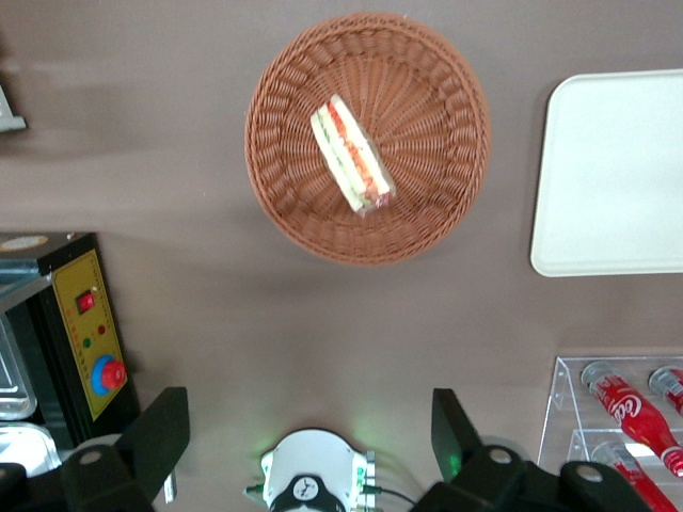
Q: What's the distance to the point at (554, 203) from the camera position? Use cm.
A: Roughly 56.2 cm.
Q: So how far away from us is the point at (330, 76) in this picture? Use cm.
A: 50.4 cm or so.
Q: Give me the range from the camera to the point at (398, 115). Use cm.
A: The point at (398, 115) sits about 51.6 cm away.
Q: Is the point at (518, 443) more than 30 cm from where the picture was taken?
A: yes
